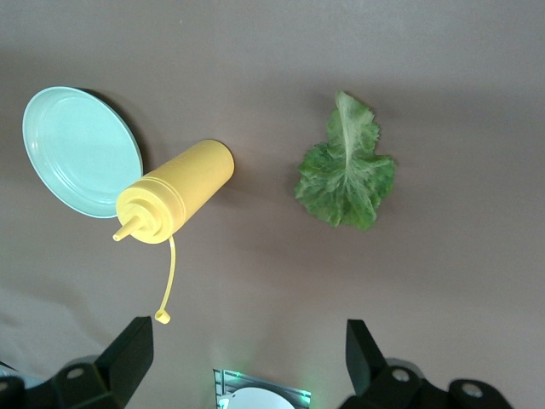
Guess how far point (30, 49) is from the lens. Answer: Around 17.7 in.
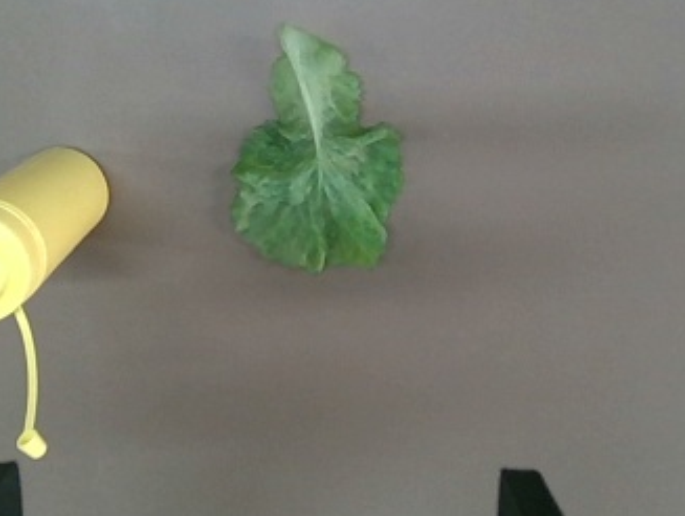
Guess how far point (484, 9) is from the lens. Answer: Around 20.9 in.
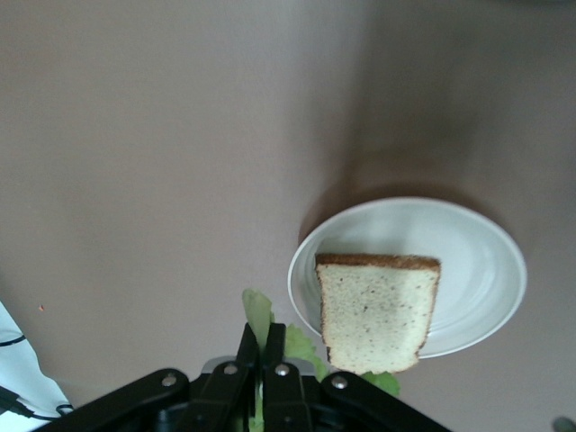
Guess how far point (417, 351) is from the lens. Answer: Around 13.3 in.
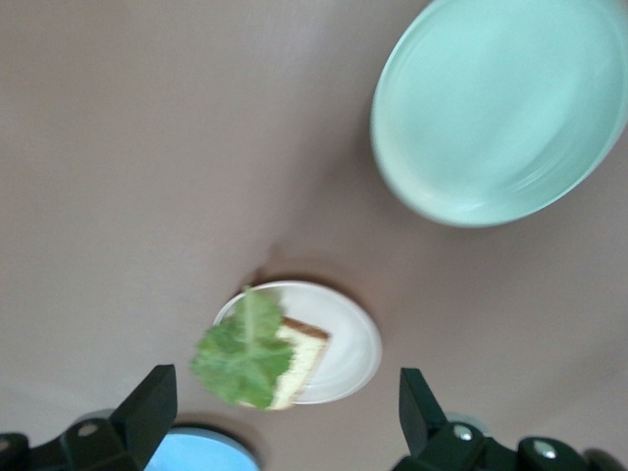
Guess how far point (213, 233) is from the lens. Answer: Around 16.2 in.
